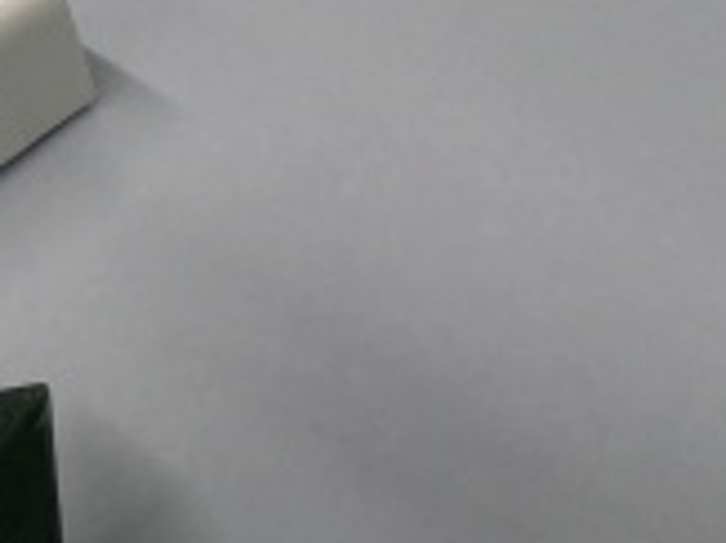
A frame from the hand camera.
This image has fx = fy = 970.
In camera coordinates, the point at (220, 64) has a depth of 13.7 cm.
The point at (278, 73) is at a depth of 13.6 cm.
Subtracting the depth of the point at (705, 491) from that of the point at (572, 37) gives 3.7 cm.
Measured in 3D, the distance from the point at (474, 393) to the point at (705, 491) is 2.7 cm.
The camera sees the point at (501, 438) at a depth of 10.6 cm.
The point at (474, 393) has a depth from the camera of 10.9 cm.
